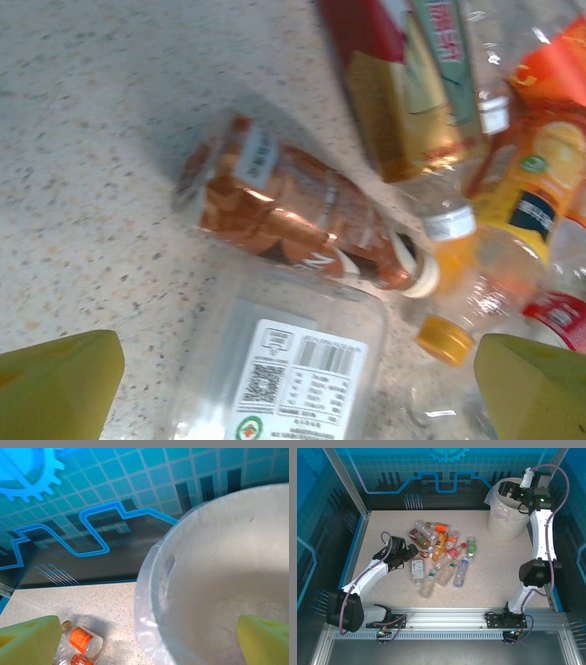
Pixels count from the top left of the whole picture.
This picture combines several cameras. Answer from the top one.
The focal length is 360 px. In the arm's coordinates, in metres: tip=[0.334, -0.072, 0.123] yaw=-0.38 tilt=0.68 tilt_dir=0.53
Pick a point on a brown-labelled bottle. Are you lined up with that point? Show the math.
Brown-labelled bottle: at (293, 215)
Spot straight below the gripper: (207, 290)
Offset right in the image: about 0.023 m
Offset up in the image: about 0.038 m
Image right, in the arm's axes = (cos(yaw), sin(yaw)) = (cos(-0.38), sin(-0.38)) = (0.929, -0.371)
Image up, in the arm's axes = (-sin(yaw), cos(yaw)) = (0.371, 0.929)
Move = offset right * image right + offset up * image up = 0.023 * (0.929, -0.371) + 0.038 * (0.371, 0.929) = (0.035, 0.027) m
Goal = tip + move = (0.334, -0.072) + (0.035, 0.027) = (0.369, -0.045) m
Distance to move = sqrt(0.035^2 + 0.027^2) = 0.044 m
Lined up (within 0.02 m)? 0.044 >= 0.02, so no
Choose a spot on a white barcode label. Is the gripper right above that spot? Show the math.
White barcode label: at (293, 367)
Spot straight below the gripper: (207, 290)
Offset right in the image: about 0.028 m
Offset up in the image: about -0.029 m
Image right, in the arm's axes = (cos(yaw), sin(yaw)) = (cos(-0.38), sin(-0.38)) = (0.929, -0.371)
Image up, in the arm's axes = (-sin(yaw), cos(yaw)) = (0.371, 0.929)
Move = offset right * image right + offset up * image up = 0.028 * (0.929, -0.371) + (-0.029) * (0.371, 0.929) = (0.015, -0.037) m
Goal = tip + move = (0.334, -0.072) + (0.015, -0.037) = (0.349, -0.109) m
Distance to move = sqrt(0.015^2 + (-0.037)^2) = 0.040 m
Lined up (within 0.02 m)? 0.040 >= 0.02, so no
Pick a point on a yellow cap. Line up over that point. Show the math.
Yellow cap: at (445, 340)
Spot straight below the gripper: (207, 290)
Offset right in the image: about 0.132 m
Offset up in the image: about -0.031 m
Image right, in the arm's axes = (cos(yaw), sin(yaw)) = (cos(-0.38), sin(-0.38)) = (0.929, -0.371)
Image up, in the arm's axes = (-sin(yaw), cos(yaw)) = (0.371, 0.929)
Move = offset right * image right + offset up * image up = 0.132 * (0.929, -0.371) + (-0.031) * (0.371, 0.929) = (0.111, -0.078) m
Goal = tip + move = (0.334, -0.072) + (0.111, -0.078) = (0.445, -0.150) m
Distance to move = sqrt(0.111^2 + (-0.078)^2) = 0.136 m
Lined up before moving (within 0.02 m)? 0.136 >= 0.02, so no
